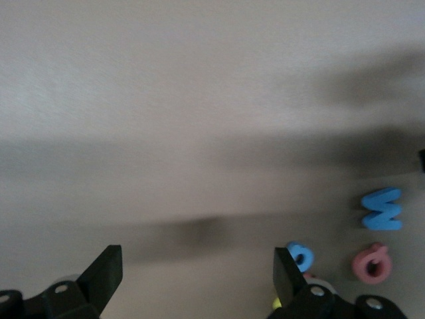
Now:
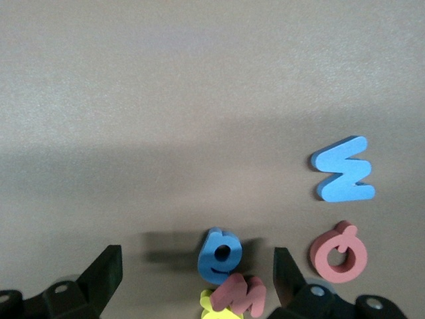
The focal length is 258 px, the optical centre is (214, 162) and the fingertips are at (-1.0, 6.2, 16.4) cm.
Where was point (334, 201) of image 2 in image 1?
[373, 229]
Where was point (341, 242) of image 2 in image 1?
[375, 257]
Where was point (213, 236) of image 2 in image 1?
[294, 247]
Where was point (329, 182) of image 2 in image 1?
[371, 216]
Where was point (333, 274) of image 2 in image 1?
[367, 278]
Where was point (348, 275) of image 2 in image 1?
[377, 280]
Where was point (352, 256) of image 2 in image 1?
[382, 267]
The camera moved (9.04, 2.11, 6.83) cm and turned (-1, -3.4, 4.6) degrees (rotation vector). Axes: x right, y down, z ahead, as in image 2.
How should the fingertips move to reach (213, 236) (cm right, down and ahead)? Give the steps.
Same point in image 1: (294, 247)
Lens distortion: small
Without the rotation = (294, 247) rotated by (1, 3.4, -4.6) degrees = (317, 236)
Parallax in x = 317 - 213 = 104 px
Pixels from centre = 317 - 214 = 103 px
Depth = (focal length * move right - pixels from centre * move ahead) / parallax = (258 * 9.04 - 103 * 6.83) / 104 = (2332.32 - 703.49) / 104 = 1628.83 / 104 = 15.7 cm
Right of the camera = (x - centre x) * depth / focal length = (213 - 214) * 15.7 / 258 = -0.1 cm
Down from the camera = (y - centre y) * depth / focal length = (236 - 162) * 15.7 / 258 = 4.5 cm
Offset = (right, down, depth) - fingertips = (-0.1, 4.5, 15.7) - (-1.0, 6.2, 16.4) = (0.9, -1.7, -0.7) cm
Would the fingertips close on that exact spot? maybe
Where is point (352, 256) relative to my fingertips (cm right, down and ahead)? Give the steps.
Same point in image 1: (382, 267)
Lens distortion: small
Without the rotation = (382, 267) rotated by (1, 3.4, -4.6) degrees = (412, 251)
Parallax in x = 412 - 352 = 60 px
Pixels from centre = 412 - 214 = 198 px
Depth = (focal length * move right - pixels from centre * move ahead) / parallax = (258 * 9.04 - 198 * 6.83) / 60 = (2332.32 - 1352.34) / 60 = 979.98 / 60 = 16.3 cm
Right of the camera = (x - centre x) * depth / focal length = (352 - 214) * 16.3 / 258 = 8.7 cm
Down from the camera = (y - centre y) * depth / focal length = (256 - 162) * 16.3 / 258 = 5.9 cm
Offset = (right, down, depth) - fingertips = (8.7, 5.9, 16.3) - (-1.0, 6.2, 16.4) = (9.7, -0.3, -0.1) cm
Would the fingertips close on that exact spot? no
